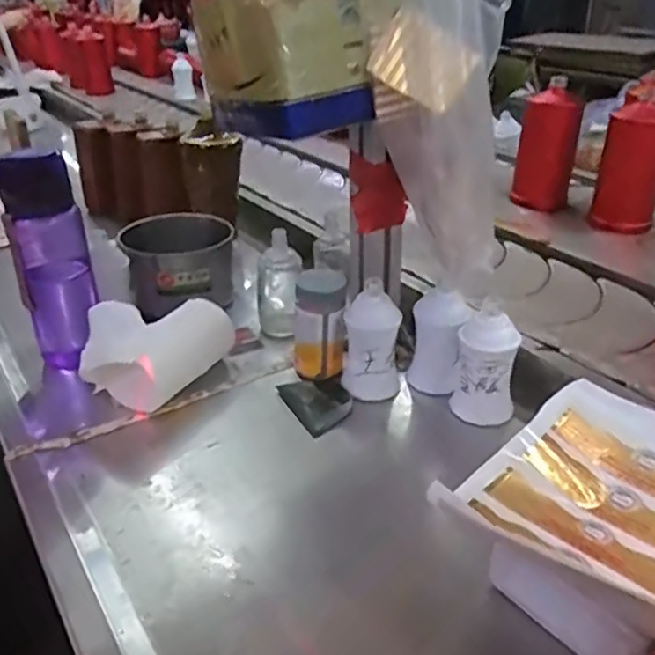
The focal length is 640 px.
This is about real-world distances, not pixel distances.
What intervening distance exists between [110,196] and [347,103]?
0.754 metres

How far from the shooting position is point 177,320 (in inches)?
26.38

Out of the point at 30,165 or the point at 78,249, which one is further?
the point at 78,249

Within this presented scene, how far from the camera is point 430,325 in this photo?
0.632 metres

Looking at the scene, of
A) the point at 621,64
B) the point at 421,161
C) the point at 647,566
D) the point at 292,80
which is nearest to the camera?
the point at 647,566

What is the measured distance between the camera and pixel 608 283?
79.0 centimetres

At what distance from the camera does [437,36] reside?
0.509 meters

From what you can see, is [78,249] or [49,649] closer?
[78,249]

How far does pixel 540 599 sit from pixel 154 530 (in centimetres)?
28.4

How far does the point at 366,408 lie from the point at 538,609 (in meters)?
0.264

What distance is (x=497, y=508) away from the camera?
424 mm

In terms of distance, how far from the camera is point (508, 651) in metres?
0.415

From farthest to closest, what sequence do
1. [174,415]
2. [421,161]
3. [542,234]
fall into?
[542,234] → [174,415] → [421,161]

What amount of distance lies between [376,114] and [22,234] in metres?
0.365

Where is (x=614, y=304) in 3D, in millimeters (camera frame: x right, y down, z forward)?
(334, -27, 746)

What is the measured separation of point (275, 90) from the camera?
48.3 centimetres

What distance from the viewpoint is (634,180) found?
0.906 meters

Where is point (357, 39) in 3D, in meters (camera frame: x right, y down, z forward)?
(0.024, -0.224, 0.499)

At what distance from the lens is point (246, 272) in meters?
1.035

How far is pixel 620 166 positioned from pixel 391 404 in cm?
52.9

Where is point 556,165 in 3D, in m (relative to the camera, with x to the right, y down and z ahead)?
(0.347, -0.246, 0.970)

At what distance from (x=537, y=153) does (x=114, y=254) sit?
2.079ft

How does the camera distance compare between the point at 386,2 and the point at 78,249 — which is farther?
the point at 78,249
